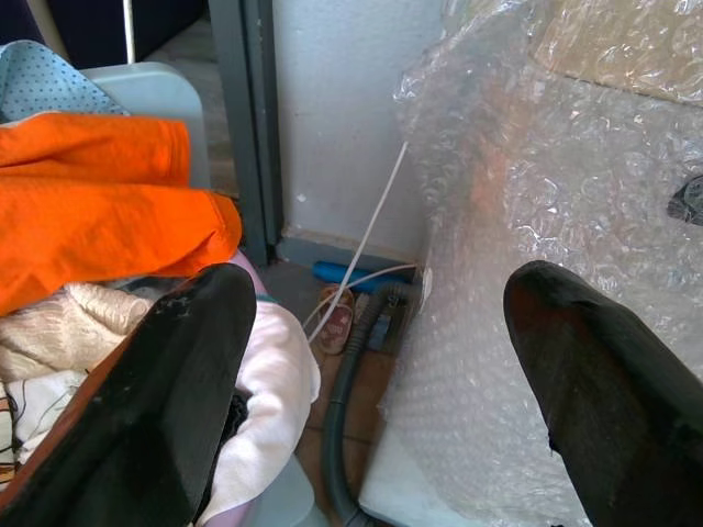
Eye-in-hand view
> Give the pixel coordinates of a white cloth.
column 269, row 384
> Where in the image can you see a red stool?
Not visible
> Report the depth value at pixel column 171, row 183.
About 382 mm
